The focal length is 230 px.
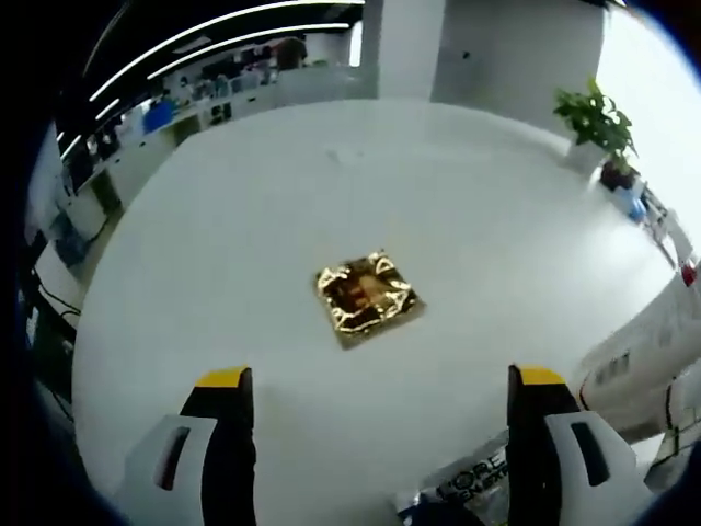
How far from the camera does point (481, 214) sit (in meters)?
0.241

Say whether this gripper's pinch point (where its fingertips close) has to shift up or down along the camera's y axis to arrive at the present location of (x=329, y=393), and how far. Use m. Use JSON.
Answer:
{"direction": "down", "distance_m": 0.022}

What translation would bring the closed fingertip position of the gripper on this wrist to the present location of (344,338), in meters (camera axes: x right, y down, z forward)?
(-0.016, -0.006, 0.022)

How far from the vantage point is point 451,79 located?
1.923 metres

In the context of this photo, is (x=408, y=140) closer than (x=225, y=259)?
No

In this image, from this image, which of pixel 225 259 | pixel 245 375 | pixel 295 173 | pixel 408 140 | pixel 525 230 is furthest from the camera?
pixel 408 140

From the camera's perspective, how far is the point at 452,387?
4.93 inches

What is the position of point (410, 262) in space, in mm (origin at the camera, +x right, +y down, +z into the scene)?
(31, -6, 189)

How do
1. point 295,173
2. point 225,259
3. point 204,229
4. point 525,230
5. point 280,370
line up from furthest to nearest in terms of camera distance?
1. point 295,173
2. point 525,230
3. point 204,229
4. point 225,259
5. point 280,370

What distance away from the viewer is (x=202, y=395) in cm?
6.4

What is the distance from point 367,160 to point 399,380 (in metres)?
0.290

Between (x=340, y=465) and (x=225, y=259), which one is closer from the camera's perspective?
(x=340, y=465)

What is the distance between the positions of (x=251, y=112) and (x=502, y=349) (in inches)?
84.66

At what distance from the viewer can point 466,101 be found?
2017mm

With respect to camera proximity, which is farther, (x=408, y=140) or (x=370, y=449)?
(x=408, y=140)

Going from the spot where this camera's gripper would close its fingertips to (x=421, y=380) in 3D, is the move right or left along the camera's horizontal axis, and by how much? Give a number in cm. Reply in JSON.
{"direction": "right", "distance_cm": 3.2}

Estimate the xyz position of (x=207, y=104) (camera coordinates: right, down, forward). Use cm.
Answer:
(-152.9, -153.3, 131.3)

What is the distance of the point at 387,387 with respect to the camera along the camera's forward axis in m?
0.126

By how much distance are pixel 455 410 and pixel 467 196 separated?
239mm

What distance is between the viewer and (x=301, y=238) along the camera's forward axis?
7.97 inches

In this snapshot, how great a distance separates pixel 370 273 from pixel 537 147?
0.773 m

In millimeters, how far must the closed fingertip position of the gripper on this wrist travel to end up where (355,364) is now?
15

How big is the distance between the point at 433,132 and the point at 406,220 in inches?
13.84

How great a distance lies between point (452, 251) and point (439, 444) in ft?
0.511

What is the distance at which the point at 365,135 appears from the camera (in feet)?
1.277

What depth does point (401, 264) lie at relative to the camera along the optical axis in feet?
0.614

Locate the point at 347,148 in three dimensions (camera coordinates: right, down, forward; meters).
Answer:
(-0.040, -0.198, 0.341)
